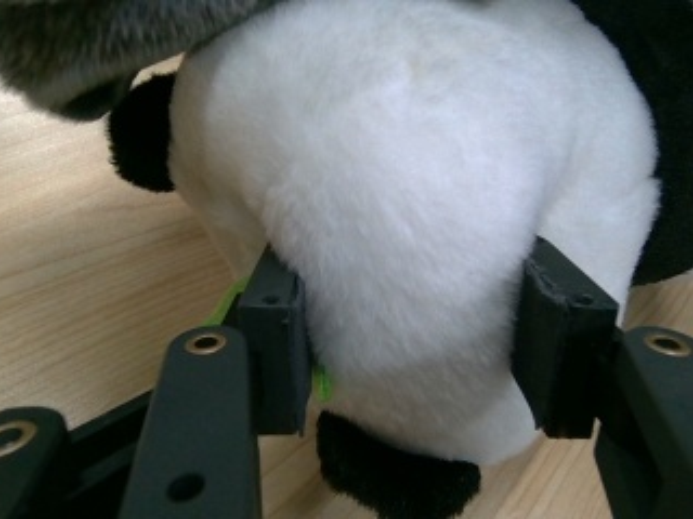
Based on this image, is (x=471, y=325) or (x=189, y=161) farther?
(x=189, y=161)

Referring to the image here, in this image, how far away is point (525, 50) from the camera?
0.311 feet

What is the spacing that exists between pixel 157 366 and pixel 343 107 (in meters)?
0.10

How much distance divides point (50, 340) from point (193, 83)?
3.50 inches

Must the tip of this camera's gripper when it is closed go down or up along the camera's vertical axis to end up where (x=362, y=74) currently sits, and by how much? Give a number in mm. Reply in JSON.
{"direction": "up", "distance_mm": 38}

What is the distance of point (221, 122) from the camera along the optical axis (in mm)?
99

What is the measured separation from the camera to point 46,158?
172 millimetres

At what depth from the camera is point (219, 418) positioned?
0.06 metres

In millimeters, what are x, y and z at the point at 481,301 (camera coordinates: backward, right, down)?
(-87, 25, 8)

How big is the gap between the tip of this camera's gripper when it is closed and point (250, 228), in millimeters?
36

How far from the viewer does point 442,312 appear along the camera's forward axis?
0.09 meters

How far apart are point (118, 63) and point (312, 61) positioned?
0.126ft

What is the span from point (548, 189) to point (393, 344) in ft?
0.15

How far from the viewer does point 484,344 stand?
0.09 m

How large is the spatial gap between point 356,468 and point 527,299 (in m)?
0.06

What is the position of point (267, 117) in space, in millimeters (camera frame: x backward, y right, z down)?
(-94, -16, -28)

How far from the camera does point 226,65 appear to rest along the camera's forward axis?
0.318 ft

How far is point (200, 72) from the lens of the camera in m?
0.10

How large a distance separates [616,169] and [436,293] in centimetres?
5.7

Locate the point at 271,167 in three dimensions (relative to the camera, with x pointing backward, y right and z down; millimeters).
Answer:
(-95, -15, -18)

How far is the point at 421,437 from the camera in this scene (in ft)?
0.34

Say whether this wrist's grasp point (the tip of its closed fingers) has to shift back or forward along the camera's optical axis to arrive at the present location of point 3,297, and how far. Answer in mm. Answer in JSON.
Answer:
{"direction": "forward", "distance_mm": 30}

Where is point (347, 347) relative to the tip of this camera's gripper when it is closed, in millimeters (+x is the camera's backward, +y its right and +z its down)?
(16, -12, 16)
